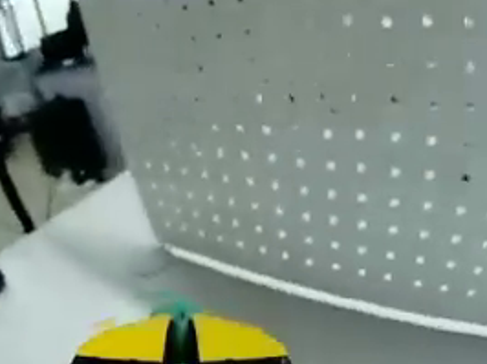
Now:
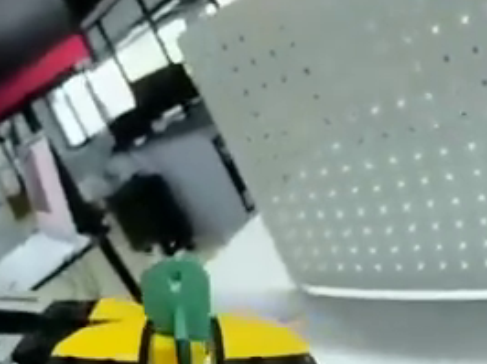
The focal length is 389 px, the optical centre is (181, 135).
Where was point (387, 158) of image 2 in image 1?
[259, 124]
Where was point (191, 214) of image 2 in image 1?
[106, 146]
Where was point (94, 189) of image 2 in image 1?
[20, 104]
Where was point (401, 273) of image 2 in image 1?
[263, 256]
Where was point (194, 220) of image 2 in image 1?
[109, 152]
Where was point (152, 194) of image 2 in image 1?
[70, 119]
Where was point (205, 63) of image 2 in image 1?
out of view
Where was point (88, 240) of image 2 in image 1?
out of view
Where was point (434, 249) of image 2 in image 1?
[301, 240]
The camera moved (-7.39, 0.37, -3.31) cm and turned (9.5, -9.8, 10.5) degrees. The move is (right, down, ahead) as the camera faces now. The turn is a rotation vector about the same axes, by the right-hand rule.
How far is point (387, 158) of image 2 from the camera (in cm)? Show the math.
In image 1: (259, 124)
Lens distortion: too large to triangulate
Estimated depth ≈ 32.0 cm
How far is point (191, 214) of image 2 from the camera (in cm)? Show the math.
In image 1: (106, 146)
Lens distortion: small
With the camera's turn undone = (106, 146) rotated by (-9.5, 9.8, -10.5) degrees = (182, 218)
Shift in x = 182 - 191 = -9 px, too small to triangulate
Estimated depth ≈ 280.3 cm
